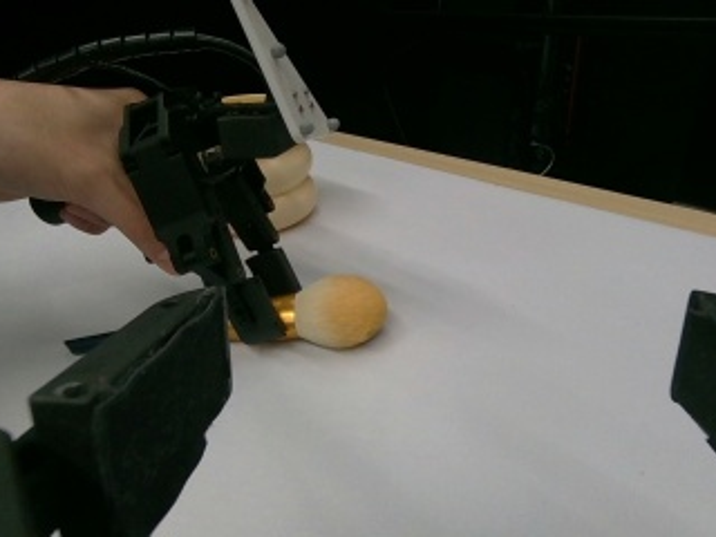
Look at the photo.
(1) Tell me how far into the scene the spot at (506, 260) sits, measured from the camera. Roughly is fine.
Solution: Close to 35 centimeters.
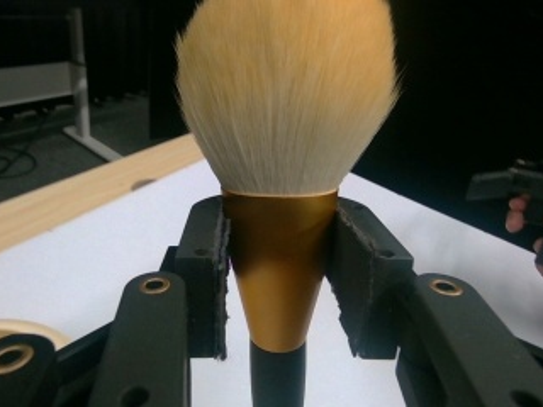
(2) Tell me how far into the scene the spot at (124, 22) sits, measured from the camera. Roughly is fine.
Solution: Close to 200 centimeters.
